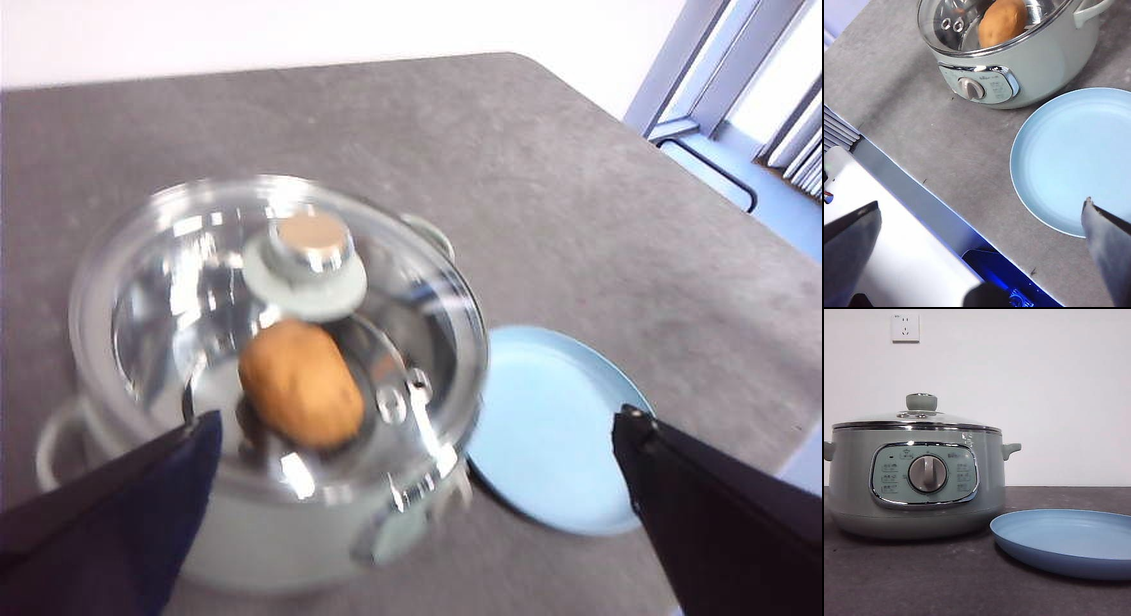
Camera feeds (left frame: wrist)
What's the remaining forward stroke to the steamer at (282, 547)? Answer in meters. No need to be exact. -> I'd say 0.13 m.
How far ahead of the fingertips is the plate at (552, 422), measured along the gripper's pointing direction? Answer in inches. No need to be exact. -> Approx. 14 in.
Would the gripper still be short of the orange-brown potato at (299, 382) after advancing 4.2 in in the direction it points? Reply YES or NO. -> YES.
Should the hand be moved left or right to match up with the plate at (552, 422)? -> Going by the photo, right.
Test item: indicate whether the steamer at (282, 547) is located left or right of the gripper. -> It's left for the steamer at (282, 547).
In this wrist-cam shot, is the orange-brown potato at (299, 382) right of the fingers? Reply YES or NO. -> NO.
